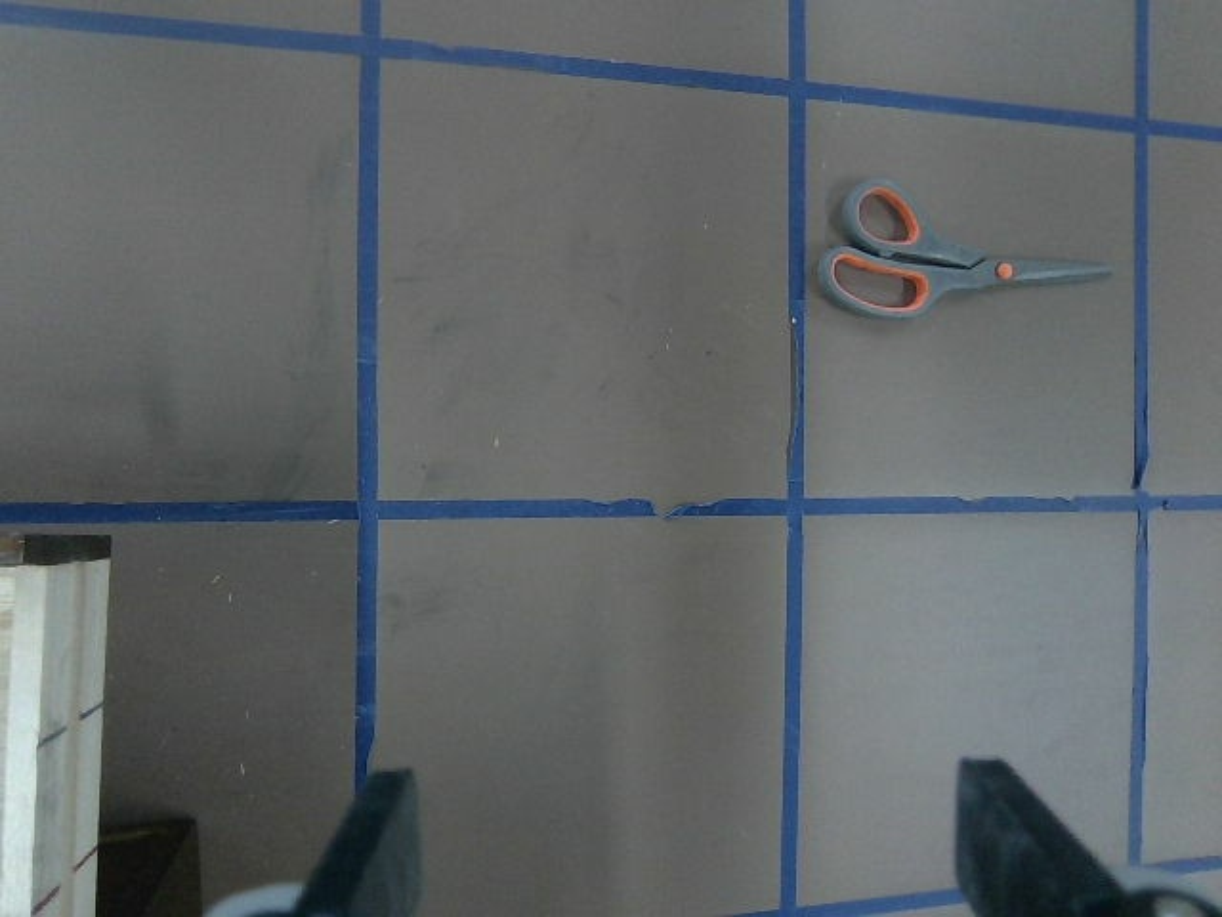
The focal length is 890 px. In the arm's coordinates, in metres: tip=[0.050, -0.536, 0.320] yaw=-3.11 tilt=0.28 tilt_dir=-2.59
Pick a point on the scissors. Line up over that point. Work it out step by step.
Scissors: pixel (930, 266)
Where the gripper would land: (500, 590)
Offset right in the image ≈ 0.254 m
Offset up in the image ≈ 0.180 m
Image right, in the arm's axes = (cos(yaw), sin(yaw)) = (cos(-3.11), sin(-3.11)) = (-1.000, -0.032)
Image up, in the arm's axes = (-sin(yaw), cos(yaw)) = (0.032, -1.000)
Move = offset right × image right + offset up × image up = 0.254 × (-1.000, -0.032) + 0.180 × (0.032, -1.000) = (-0.248, -0.188) m
Goal = tip + move = (0.050, -0.536) + (-0.248, -0.188) = (-0.198, -0.724) m
Distance to move = √((-0.248)² + (-0.188)²) = 0.311 m
Lined up before the move (within 0.02 m)? 0.311 ≥ 0.02, so no
